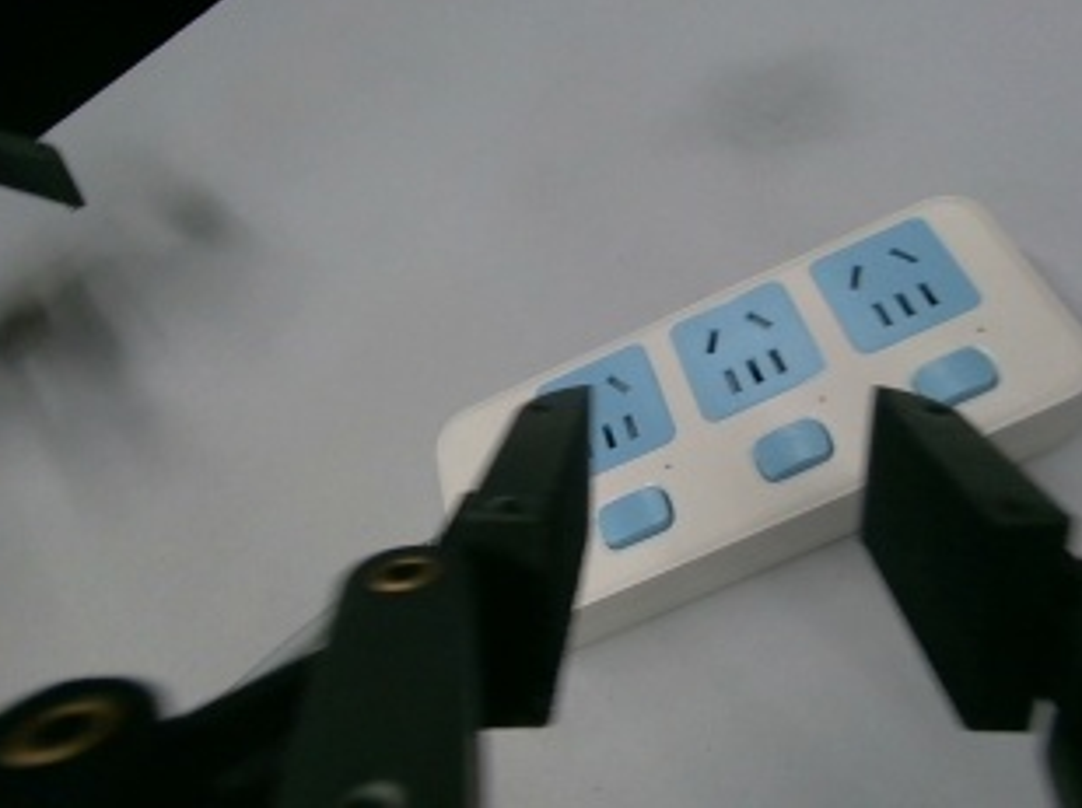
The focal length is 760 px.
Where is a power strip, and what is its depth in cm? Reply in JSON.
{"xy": [915, 309], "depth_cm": 19.4}
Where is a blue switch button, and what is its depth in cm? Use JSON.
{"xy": [796, 449], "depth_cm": 18.3}
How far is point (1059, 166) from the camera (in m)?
0.235
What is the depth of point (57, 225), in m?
0.420
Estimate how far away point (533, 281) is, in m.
0.281
